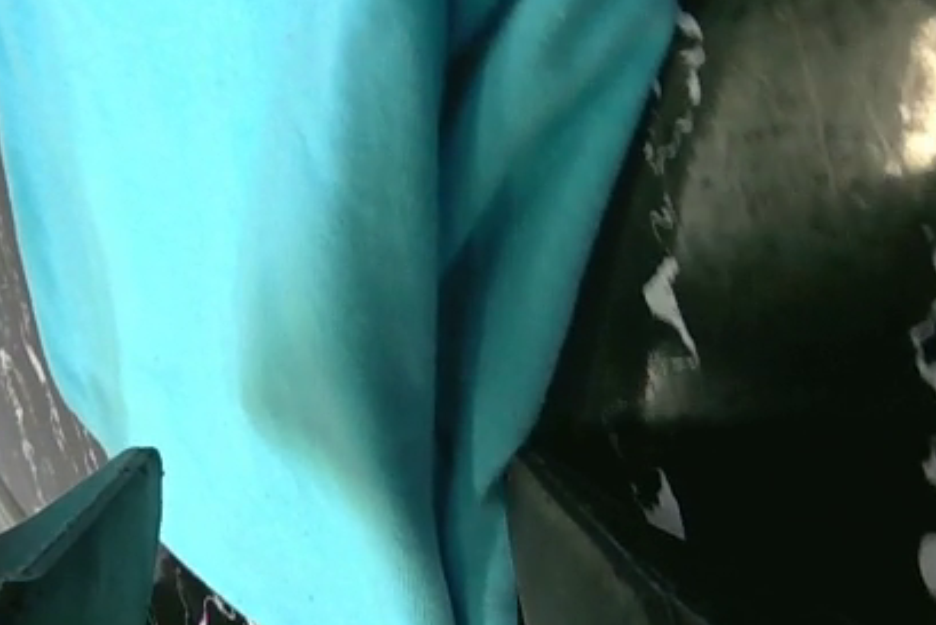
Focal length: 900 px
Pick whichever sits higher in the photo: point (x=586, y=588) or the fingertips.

The fingertips

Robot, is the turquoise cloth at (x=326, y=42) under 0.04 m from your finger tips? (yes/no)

No

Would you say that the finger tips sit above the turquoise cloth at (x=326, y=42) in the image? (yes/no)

No

